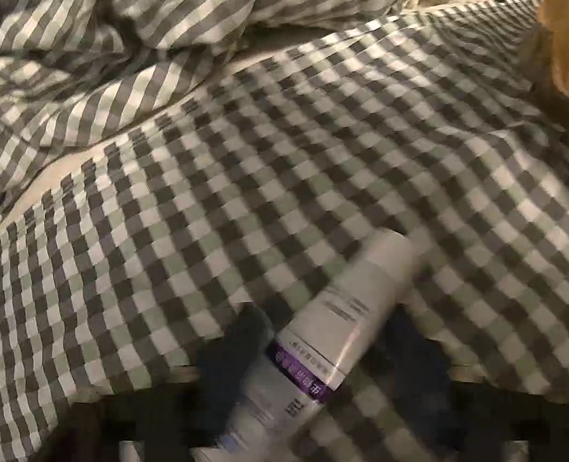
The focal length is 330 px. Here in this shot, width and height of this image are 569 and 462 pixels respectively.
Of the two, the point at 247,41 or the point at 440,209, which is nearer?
the point at 440,209

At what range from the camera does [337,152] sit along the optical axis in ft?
0.519

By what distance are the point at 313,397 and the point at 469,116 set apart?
6.21 inches

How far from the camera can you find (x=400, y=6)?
0.685 ft

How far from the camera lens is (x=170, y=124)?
0.608 feet

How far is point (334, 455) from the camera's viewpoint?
9.2cm

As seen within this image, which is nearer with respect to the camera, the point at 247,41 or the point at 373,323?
the point at 373,323

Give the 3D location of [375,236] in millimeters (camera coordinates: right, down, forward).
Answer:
(34, 2, 121)

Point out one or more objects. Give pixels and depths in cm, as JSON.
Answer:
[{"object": "white tube", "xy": [334, 333], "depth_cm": 10.4}]

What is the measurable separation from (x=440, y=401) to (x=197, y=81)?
216 millimetres

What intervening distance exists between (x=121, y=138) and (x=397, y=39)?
19.1 cm

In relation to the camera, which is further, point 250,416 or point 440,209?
point 440,209

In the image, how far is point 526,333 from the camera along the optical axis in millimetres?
100

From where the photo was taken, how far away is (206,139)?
0.176 m

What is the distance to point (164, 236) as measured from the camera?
147mm

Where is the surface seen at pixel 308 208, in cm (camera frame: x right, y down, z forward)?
(1.0, -1.0, 14.5)

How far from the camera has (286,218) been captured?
0.144 m

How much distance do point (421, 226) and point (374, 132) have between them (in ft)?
0.192
